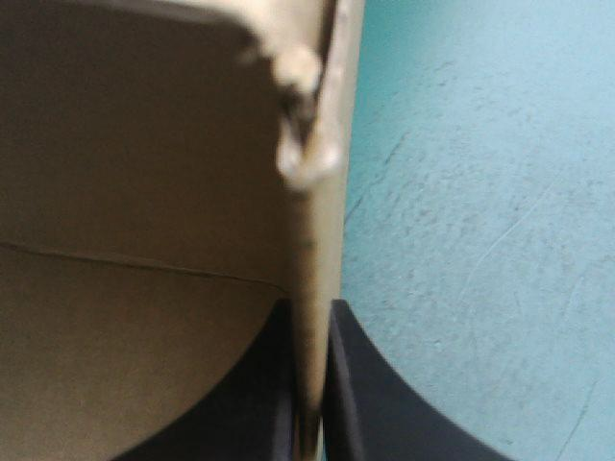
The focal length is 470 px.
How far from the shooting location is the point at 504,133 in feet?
1.004

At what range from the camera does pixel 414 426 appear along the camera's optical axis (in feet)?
0.223

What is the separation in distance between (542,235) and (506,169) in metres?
0.047

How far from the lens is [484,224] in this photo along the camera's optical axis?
27.1 centimetres

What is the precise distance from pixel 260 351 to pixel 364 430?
0.030 metres

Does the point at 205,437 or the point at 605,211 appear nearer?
the point at 205,437

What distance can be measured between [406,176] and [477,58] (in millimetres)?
119

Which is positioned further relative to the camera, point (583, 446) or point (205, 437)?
point (583, 446)

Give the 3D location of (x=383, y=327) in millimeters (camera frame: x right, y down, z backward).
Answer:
(39, 61, -242)

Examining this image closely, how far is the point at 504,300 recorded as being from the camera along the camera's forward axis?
0.246 metres

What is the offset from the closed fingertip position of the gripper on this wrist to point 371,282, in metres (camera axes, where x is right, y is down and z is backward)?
(0.034, 0.008, -0.132)

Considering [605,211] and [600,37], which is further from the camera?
[600,37]

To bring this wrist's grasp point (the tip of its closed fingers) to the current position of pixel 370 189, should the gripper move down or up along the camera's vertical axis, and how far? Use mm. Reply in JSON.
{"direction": "up", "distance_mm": 43}

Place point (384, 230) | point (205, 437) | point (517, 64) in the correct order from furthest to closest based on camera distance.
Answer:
point (517, 64)
point (384, 230)
point (205, 437)

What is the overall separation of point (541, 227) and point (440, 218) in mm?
55

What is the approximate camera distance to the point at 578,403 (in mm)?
218

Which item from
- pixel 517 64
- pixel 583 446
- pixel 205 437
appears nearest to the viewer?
pixel 205 437

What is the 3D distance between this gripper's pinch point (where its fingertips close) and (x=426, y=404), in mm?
50

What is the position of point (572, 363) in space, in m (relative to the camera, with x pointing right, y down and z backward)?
(0.126, 0.074, -0.228)

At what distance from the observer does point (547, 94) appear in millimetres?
322

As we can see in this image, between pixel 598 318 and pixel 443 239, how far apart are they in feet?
0.272

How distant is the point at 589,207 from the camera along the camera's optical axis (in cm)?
27.3

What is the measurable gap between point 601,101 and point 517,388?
0.672 ft

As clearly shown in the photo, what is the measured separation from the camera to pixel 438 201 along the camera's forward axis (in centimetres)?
28.1

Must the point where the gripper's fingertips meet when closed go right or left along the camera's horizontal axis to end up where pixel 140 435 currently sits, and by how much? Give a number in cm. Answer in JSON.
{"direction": "left", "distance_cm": 7.4}

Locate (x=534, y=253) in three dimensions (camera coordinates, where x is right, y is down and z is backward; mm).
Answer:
(124, 24, -260)

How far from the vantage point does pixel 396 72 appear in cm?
34.0
